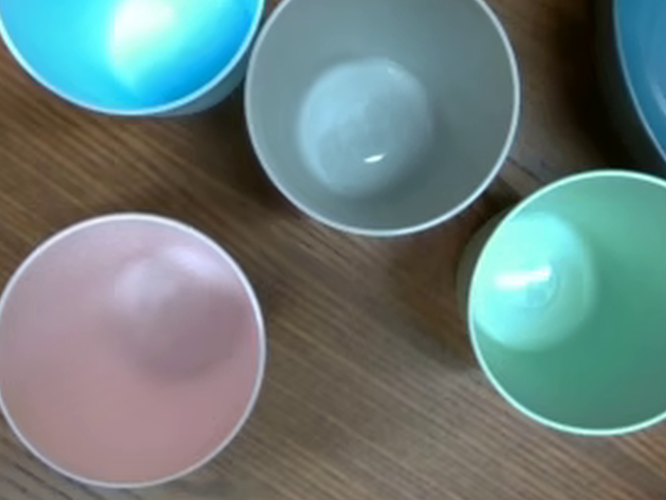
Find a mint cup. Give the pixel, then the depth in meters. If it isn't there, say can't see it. (606, 301), 0.296 m
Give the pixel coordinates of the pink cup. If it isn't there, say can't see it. (125, 350)
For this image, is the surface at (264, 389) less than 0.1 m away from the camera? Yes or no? No.
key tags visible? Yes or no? No.
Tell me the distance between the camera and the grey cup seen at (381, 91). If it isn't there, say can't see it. 0.300 m.
